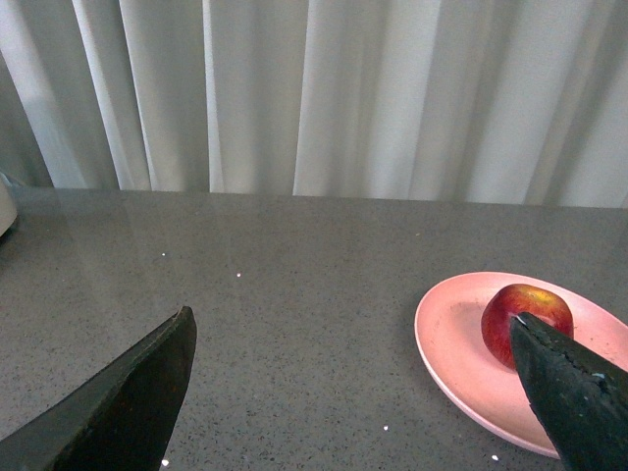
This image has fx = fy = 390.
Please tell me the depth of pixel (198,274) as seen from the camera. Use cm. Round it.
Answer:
52 centimetres
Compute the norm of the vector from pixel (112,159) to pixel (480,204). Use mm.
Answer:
679 millimetres
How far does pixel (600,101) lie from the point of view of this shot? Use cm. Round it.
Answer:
62 centimetres
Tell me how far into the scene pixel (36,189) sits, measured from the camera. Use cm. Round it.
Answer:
74 centimetres
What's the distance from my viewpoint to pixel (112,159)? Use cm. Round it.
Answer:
72 centimetres
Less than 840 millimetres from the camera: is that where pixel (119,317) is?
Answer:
yes
